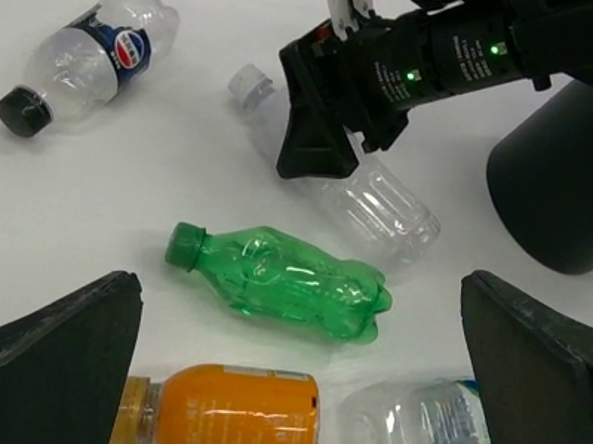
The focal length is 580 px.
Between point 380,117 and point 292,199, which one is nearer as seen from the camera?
point 380,117

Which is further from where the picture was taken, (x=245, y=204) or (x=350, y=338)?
(x=245, y=204)

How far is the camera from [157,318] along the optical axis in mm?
392

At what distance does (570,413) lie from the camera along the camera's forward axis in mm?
84

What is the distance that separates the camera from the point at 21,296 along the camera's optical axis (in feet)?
1.184

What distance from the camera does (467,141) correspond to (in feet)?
2.083

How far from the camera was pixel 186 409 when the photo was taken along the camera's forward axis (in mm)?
320

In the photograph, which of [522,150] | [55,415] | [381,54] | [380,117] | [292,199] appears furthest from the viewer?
[522,150]

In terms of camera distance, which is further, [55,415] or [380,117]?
[380,117]

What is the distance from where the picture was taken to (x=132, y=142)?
1.460ft

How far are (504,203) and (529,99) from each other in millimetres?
216

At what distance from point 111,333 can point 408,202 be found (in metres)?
0.400

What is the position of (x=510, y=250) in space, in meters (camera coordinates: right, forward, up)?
(0.219, 0.583, -0.029)

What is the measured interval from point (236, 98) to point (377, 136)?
16.1 centimetres

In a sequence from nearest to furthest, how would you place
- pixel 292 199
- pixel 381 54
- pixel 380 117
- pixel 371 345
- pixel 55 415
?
pixel 55 415, pixel 381 54, pixel 380 117, pixel 371 345, pixel 292 199

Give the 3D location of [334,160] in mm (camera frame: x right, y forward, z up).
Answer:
(28, 423, 45)

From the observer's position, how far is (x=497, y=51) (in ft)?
1.087

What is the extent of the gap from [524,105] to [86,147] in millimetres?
541

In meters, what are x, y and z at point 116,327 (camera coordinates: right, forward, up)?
(-0.040, 0.131, -0.024)

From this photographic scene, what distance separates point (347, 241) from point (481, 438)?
0.612 ft

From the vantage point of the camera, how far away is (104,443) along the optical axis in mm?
126

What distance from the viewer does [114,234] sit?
40.6cm

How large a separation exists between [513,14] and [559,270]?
364 mm
